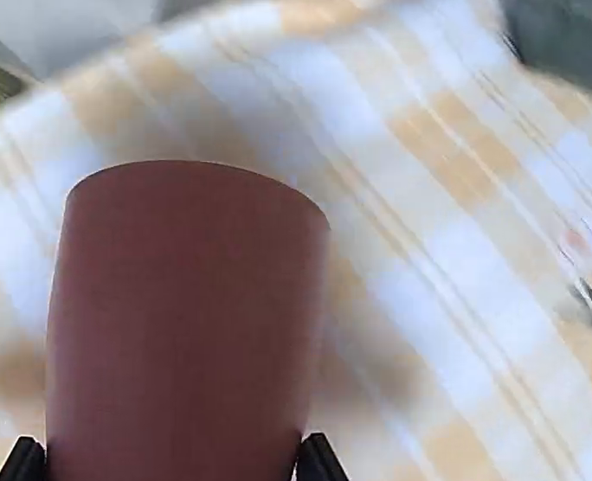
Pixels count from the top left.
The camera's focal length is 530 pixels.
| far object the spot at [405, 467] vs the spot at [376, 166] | the spot at [376, 166] |
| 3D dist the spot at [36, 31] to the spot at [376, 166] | 0.149 m |
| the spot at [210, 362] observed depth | 0.093 m |
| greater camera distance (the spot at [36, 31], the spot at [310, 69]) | the spot at [310, 69] |
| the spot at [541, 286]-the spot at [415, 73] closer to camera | the spot at [541, 286] |
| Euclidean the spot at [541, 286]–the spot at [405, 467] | 0.094 m |
